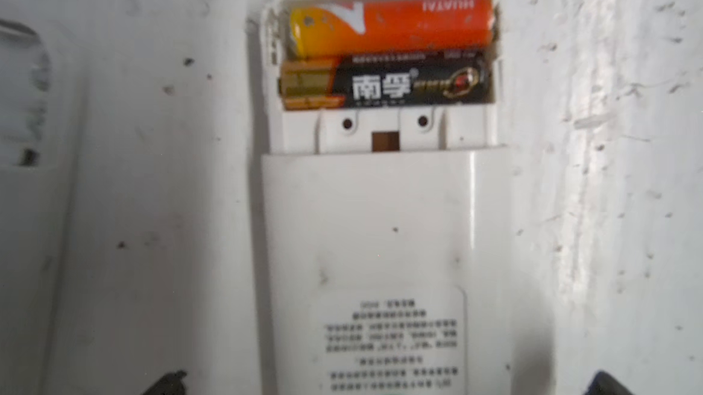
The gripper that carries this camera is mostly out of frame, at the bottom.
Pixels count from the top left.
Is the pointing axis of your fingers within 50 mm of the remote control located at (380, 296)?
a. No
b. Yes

b

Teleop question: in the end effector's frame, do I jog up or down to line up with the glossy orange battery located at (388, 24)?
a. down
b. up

b

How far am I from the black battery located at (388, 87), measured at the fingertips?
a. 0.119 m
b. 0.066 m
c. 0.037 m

b

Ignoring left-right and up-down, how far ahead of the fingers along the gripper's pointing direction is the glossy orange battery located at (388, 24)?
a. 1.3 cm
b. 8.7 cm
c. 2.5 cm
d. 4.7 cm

c

